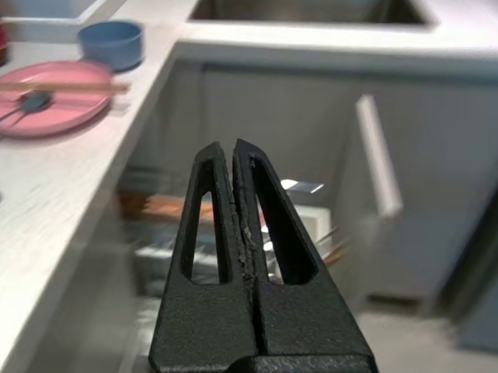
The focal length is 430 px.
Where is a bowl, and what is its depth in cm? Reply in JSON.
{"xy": [107, 39], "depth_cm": 76.7}
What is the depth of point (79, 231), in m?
0.45
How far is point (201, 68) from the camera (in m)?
0.87
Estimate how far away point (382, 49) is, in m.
0.78
